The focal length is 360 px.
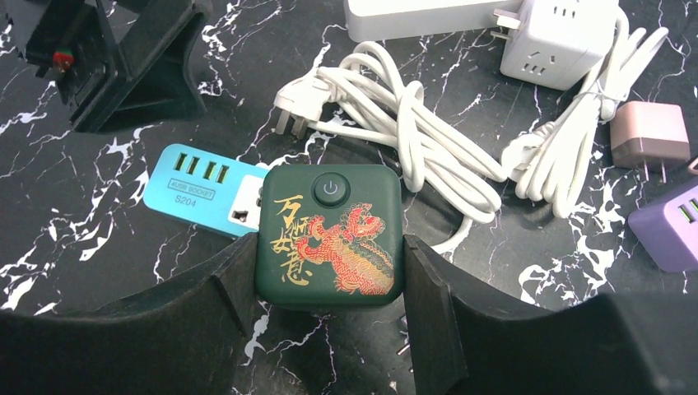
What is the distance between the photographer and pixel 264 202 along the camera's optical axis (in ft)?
0.466

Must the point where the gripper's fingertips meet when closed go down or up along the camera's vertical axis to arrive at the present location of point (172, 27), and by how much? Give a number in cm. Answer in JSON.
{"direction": "up", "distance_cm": 8.9}

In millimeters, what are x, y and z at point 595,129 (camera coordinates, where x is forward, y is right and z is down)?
(284, 198, -58)

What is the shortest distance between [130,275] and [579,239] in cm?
32.8

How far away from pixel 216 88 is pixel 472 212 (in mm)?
223

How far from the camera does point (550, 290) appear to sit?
252 mm

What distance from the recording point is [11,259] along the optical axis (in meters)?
0.256

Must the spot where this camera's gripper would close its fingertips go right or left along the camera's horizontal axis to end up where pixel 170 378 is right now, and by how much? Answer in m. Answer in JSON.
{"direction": "left", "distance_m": 0.027}

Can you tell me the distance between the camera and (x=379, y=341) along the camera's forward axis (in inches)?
9.55

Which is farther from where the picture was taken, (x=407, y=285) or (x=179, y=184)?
(x=179, y=184)

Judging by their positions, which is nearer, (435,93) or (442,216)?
(442,216)

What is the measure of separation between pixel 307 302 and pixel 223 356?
0.039 m

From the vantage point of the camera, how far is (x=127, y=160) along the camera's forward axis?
0.276m

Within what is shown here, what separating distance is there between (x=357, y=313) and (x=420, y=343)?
15.1 centimetres

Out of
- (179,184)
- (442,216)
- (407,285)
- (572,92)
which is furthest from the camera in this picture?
(572,92)

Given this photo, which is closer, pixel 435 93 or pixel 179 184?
pixel 179 184

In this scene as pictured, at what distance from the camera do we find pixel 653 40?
0.863ft

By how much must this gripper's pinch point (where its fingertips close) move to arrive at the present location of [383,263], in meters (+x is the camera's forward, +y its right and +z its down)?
(-0.017, 0.021, 0.006)

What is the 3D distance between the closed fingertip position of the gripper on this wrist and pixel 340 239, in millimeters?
15

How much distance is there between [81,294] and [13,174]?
0.114 m

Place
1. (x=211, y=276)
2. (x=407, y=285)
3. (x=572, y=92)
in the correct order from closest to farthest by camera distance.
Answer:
1. (x=211, y=276)
2. (x=407, y=285)
3. (x=572, y=92)

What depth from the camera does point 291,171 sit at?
0.145 m

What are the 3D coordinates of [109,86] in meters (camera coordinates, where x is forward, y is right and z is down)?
(0.161, -0.109, -0.052)

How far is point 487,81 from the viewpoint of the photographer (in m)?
0.296

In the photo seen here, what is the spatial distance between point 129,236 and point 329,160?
15.8 cm

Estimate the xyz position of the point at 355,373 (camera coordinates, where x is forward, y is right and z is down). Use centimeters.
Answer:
(23.7, 0.4, 11.5)

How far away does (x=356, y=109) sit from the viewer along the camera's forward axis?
27.5 cm
